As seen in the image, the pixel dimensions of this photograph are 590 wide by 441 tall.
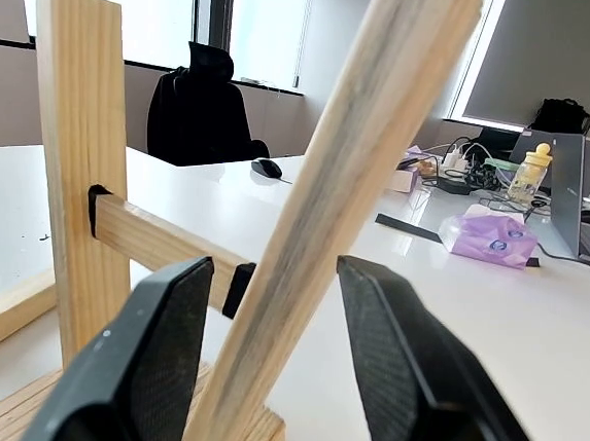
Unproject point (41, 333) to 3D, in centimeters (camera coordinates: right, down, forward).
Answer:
(-20.6, 9.2, 24.0)

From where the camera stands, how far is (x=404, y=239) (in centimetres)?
58.1

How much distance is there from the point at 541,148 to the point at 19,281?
4.210 feet

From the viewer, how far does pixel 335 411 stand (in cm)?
22.5

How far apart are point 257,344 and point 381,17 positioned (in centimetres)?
10.4

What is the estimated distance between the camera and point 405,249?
0.540 metres

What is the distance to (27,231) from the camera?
378 millimetres

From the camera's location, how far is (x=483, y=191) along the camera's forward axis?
111.1 centimetres

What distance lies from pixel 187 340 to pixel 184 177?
26.31 inches

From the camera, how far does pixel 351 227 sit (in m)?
0.100

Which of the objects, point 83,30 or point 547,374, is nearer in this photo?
point 83,30

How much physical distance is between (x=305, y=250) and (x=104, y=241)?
128 millimetres

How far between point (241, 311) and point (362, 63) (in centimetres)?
8.6

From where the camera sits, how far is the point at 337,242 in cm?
9.8

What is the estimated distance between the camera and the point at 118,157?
182mm

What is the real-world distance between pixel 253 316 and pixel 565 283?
61.7 cm

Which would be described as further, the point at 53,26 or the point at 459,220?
the point at 459,220

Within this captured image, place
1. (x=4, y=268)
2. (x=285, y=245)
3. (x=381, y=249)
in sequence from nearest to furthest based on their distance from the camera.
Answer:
(x=285, y=245) < (x=4, y=268) < (x=381, y=249)

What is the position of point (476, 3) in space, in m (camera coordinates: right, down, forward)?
(0.044, -0.052, 0.081)

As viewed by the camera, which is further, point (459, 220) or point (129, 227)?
point (459, 220)

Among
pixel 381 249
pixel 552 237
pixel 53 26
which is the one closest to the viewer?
pixel 53 26

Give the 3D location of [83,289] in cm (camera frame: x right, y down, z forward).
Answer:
(-12.1, 4.0, 17.4)

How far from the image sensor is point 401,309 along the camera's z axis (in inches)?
2.68
